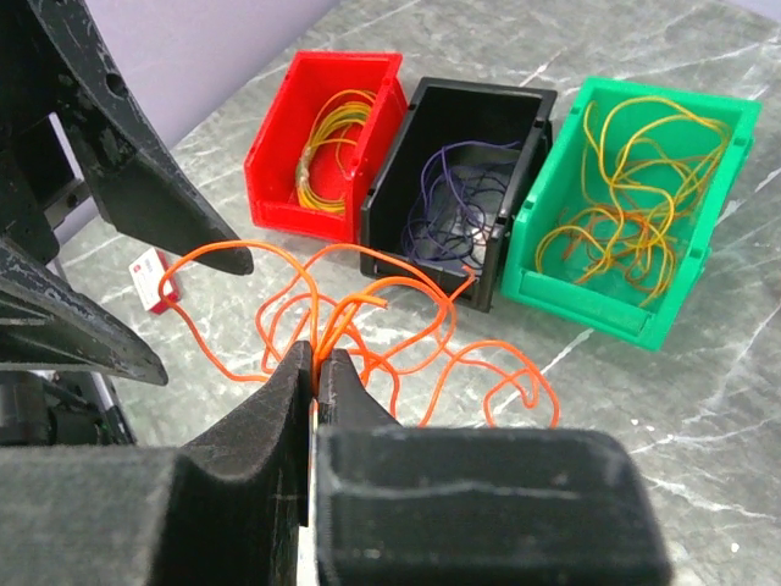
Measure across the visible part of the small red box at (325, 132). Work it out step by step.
True size ≈ 18.6 cm
Edges: (289, 231), (356, 52)
Apparent size = sqrt((356 - 289)^2 + (231 - 52)^2) = 191 px
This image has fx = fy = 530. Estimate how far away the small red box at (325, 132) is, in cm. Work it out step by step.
Distance = focal length * true size / apparent size = 530 * 18.6 / 191 = 51.6 cm
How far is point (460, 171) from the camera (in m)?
0.51
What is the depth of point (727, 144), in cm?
38.2
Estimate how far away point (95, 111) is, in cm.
18.0
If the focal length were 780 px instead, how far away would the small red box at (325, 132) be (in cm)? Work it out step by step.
Distance = focal length * true size / apparent size = 780 * 18.6 / 191 = 76.0 cm
